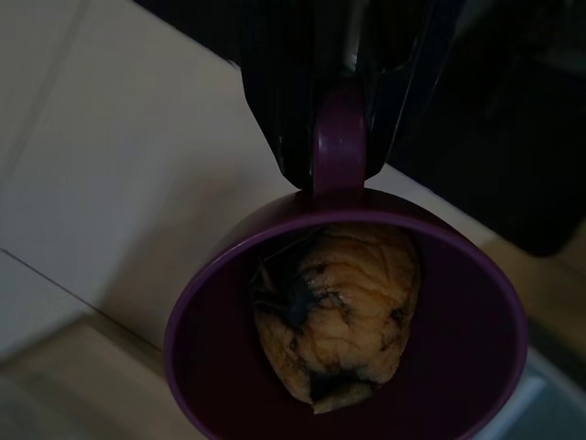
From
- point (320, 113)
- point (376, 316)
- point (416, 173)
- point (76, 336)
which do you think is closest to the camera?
point (320, 113)

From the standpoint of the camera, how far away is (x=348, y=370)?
12.0 centimetres

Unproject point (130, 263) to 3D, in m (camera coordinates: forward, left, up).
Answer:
(0.662, 0.298, -0.068)

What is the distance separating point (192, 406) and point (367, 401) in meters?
0.07

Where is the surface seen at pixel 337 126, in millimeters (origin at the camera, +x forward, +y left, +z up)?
(74, -9, 20)

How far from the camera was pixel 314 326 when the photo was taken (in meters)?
0.12

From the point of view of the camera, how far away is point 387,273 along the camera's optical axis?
112mm

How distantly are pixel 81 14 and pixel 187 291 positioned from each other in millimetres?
710

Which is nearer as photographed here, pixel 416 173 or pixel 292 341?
pixel 292 341

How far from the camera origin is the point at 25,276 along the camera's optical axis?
0.67m

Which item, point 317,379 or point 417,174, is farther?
point 417,174

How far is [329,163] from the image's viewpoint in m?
0.08

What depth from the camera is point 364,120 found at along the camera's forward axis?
0.07 metres

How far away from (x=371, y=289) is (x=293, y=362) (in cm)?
3.8

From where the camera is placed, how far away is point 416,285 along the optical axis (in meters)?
0.12

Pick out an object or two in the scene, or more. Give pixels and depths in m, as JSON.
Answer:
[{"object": "purple cup", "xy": [348, 368], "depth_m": 0.119}, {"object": "wrinkled yellowish fruit", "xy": [334, 311], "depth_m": 0.113}]

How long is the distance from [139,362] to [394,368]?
550 millimetres

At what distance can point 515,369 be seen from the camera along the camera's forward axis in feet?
0.35
